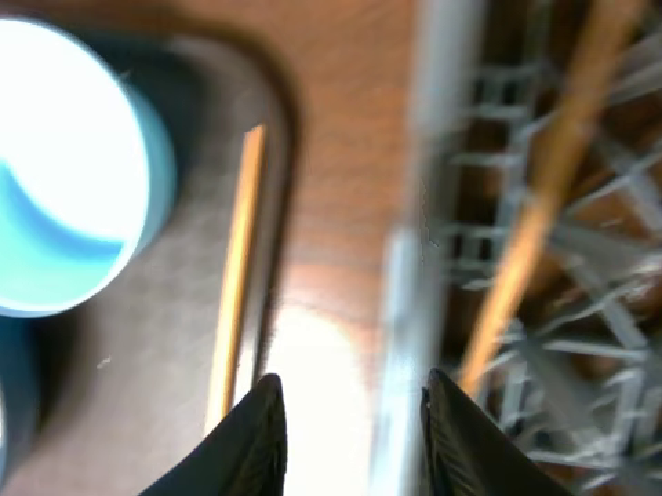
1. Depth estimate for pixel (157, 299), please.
24.2 cm.
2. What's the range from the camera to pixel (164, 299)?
24.1 cm.
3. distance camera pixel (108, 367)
25.5 cm.
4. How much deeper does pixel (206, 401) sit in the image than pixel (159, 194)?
4.4 cm.
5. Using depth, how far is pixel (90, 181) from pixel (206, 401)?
13.2 cm.
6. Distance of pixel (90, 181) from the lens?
23.2 cm.
